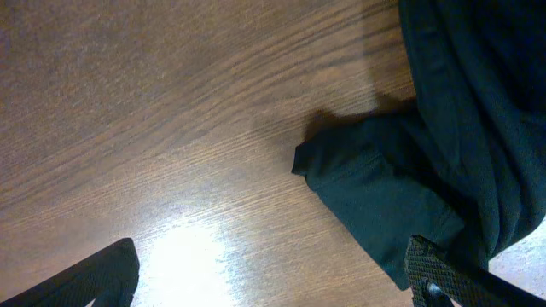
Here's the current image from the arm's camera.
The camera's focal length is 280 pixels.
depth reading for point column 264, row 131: 196 mm
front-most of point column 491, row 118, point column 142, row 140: point column 491, row 118
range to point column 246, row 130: 196 mm
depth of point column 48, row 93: 197 mm
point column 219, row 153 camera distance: 204 mm
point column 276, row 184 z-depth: 209 mm
